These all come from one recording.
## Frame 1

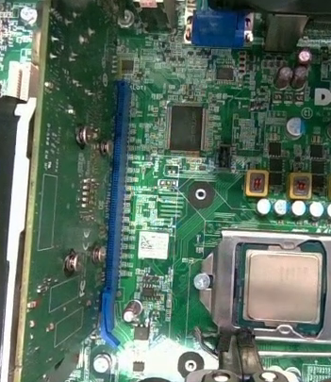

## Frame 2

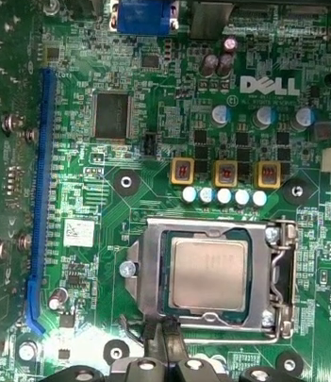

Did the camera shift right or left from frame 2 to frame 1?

left

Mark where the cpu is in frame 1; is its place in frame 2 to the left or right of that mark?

left

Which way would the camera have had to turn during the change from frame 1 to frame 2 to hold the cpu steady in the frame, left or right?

left

